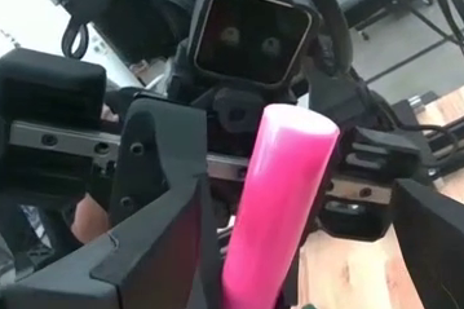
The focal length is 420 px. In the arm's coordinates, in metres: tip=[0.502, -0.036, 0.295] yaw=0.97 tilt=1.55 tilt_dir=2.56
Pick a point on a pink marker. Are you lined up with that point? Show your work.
Pink marker: at (296, 133)
Where the gripper would land if it went straight down: (296, 192)
Offset right in the picture ≈ 0.009 m
Offset up in the picture ≈ -0.010 m (measured parallel to the ground, though from here the point appears above the landing spot)
Picture right, in the arm's axes = (cos(yaw), sin(yaw)) = (cos(0.97), sin(0.97)) = (0.565, 0.825)
Picture up, in the arm's axes = (-sin(yaw), cos(yaw)) = (-0.825, 0.565)
Move = offset right · picture right + offset up · picture up = 0.009 · (0.565, 0.825) + (-0.010) · (-0.825, 0.565) = (0.013, 0.002) m
New position = tip + move = (0.502, -0.036) + (0.013, 0.002) = (0.515, -0.034) m
Length of the move = √(0.013² + 0.002²) = 0.013 m
Lined up (within 0.02 m)? 0.013 < 0.02, so yes
